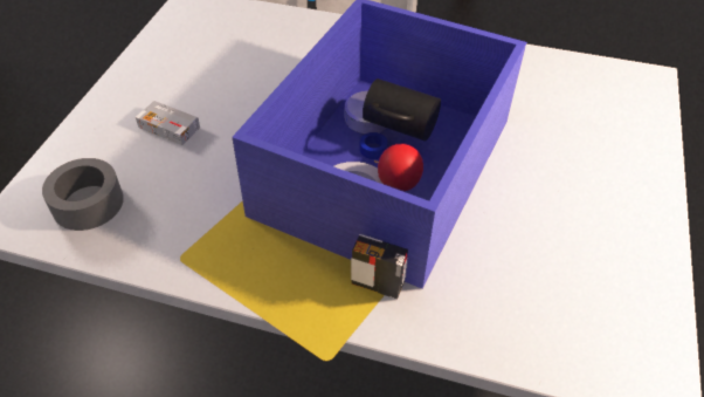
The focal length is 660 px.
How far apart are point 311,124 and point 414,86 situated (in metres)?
0.22

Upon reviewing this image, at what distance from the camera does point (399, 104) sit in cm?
105.6

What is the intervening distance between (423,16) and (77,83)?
4.995 ft

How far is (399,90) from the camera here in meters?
1.07

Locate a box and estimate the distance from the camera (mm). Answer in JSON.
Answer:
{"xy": [167, 122], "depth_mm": 1137}

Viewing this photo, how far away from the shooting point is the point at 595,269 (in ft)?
3.19

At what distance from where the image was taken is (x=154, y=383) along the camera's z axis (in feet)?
4.88

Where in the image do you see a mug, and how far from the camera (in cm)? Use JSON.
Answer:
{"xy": [401, 109], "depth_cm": 105.4}

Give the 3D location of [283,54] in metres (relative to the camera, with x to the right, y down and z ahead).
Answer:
(-0.137, -0.289, 1.314)

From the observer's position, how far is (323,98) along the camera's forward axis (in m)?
1.12

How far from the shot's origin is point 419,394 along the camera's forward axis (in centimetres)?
148.1

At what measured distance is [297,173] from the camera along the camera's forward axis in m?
0.89

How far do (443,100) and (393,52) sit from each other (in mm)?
126

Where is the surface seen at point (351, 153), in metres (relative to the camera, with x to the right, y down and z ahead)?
(-0.001, -0.076, 1.122)

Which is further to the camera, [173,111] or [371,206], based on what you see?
[173,111]

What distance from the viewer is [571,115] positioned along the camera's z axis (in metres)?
1.20

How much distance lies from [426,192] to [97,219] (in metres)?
0.52

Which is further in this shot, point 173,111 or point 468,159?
point 173,111
